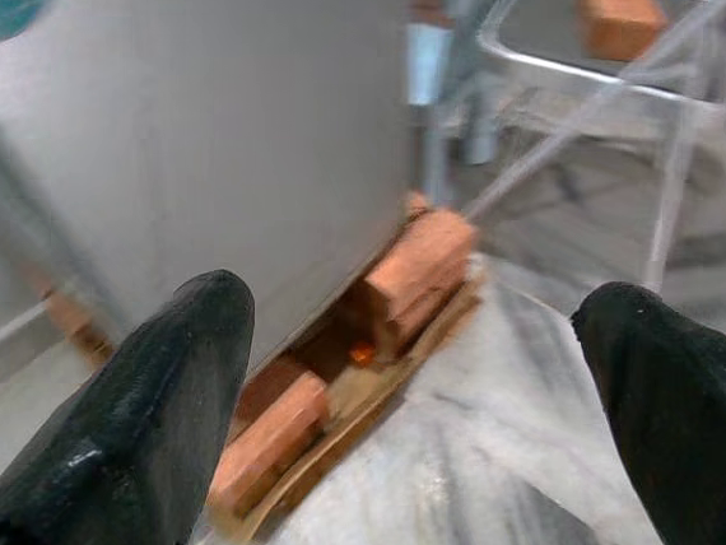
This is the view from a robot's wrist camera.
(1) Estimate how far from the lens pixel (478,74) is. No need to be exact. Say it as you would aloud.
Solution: ninety-three centimetres
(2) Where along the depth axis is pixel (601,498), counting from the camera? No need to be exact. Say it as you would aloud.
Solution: seventy-six centimetres
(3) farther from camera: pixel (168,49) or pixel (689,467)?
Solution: pixel (168,49)
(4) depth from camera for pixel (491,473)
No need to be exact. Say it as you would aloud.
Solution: seventy-nine centimetres
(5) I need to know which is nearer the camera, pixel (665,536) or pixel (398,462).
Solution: pixel (665,536)
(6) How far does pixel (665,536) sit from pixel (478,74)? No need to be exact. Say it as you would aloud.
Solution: ninety-six centimetres
